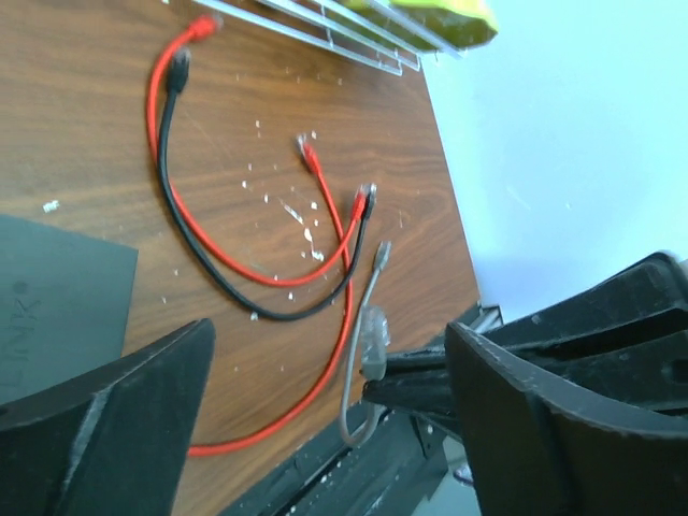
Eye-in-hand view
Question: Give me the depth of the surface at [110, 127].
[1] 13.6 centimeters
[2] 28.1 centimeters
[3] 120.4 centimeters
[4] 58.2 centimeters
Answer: 2

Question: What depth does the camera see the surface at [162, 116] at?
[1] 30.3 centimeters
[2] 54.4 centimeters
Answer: 1

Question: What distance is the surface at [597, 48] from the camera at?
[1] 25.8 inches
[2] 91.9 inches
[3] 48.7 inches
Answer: 1

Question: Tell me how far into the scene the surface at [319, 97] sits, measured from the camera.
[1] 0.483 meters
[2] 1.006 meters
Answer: 1

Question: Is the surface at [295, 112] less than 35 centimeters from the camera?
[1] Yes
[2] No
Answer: 2

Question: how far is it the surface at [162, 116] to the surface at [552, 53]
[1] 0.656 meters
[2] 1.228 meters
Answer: 1

